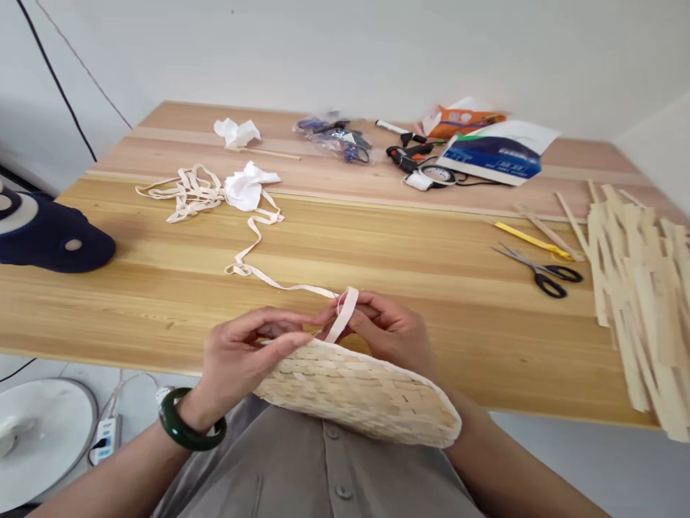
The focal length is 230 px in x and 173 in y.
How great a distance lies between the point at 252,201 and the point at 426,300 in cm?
35.5

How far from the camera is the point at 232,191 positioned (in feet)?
1.240

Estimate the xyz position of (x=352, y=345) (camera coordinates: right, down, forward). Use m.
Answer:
(0.006, 0.119, 0.238)

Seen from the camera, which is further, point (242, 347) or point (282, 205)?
point (282, 205)

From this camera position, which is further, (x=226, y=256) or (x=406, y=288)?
(x=406, y=288)

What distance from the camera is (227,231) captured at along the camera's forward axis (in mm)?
344

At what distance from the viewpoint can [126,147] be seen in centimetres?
42.6

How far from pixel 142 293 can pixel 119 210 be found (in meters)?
0.222

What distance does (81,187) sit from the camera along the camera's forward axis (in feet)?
1.130

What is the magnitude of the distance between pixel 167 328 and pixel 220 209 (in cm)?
26.9

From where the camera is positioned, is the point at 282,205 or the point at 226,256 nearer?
the point at 226,256

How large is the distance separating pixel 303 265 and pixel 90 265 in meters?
0.313

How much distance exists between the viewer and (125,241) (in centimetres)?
30.6

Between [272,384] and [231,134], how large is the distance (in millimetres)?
603

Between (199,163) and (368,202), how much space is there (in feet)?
1.198

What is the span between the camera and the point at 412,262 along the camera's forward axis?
15.63 inches

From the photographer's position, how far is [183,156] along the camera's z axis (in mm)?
432

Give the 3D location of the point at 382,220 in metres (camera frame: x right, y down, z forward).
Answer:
(0.065, -0.093, 0.437)

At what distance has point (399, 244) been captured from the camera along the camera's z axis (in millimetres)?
417

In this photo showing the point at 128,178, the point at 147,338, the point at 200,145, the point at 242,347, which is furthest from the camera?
the point at 200,145

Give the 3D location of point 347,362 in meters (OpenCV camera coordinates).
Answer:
(0.001, 0.108, 0.181)

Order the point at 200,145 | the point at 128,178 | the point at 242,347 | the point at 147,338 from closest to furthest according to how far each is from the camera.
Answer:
the point at 242,347 → the point at 147,338 → the point at 128,178 → the point at 200,145

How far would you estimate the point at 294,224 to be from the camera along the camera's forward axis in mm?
392
